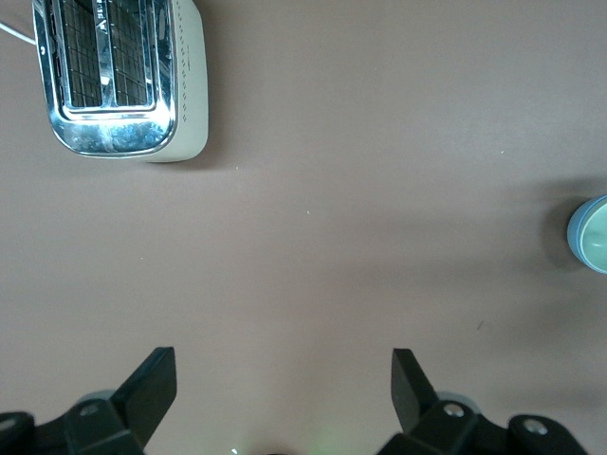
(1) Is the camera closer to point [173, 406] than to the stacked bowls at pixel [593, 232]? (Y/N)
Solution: N
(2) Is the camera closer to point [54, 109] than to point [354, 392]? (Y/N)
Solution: Y
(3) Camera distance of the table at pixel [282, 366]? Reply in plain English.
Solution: The distance between the lens and the table at pixel [282, 366] is 66.3 cm.
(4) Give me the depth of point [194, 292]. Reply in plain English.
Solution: The z-distance from the camera to point [194, 292] is 63.9 cm.
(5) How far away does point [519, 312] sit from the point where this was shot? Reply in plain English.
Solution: The range from the camera to point [519, 312] is 65.8 cm.
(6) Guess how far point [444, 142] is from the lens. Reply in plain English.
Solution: Point [444, 142] has a depth from the camera of 61.0 cm.
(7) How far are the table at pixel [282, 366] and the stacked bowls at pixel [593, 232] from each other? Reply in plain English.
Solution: Measured point to point, the table at pixel [282, 366] and the stacked bowls at pixel [593, 232] are 56.1 cm apart.
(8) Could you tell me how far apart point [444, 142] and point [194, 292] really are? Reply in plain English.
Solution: The distance from point [444, 142] to point [194, 292] is 49.5 cm.
